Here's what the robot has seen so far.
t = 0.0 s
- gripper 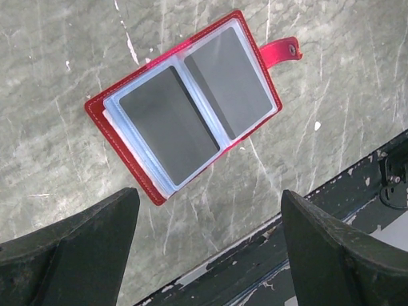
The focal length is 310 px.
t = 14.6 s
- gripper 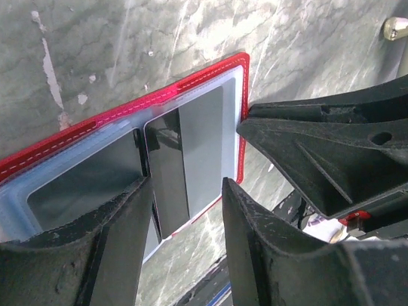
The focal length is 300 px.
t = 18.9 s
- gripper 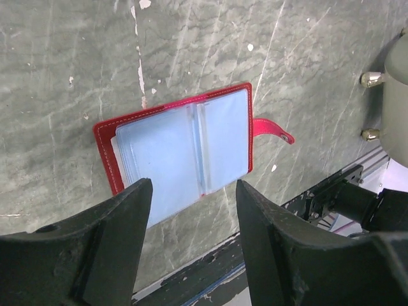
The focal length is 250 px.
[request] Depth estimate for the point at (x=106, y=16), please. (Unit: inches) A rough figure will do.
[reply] I'd say 6 inches.
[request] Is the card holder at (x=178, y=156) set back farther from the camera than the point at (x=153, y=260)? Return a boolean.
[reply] false
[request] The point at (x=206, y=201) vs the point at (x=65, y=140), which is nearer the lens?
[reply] The point at (x=65, y=140).
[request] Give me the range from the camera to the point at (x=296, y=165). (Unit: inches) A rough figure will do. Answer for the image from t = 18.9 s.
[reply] Approximately 14 inches.
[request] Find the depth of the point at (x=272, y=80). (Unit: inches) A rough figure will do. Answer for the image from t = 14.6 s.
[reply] I'd estimate 8 inches.
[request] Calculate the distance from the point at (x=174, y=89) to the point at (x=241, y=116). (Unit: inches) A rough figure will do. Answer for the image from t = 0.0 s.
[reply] Estimated: 3 inches.
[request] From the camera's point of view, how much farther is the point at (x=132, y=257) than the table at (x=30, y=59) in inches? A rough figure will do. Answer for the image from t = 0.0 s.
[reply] By about 2 inches.
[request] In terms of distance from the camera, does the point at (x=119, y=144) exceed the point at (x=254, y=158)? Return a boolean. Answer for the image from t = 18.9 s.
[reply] false
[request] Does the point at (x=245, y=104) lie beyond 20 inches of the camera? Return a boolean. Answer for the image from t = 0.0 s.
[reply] false
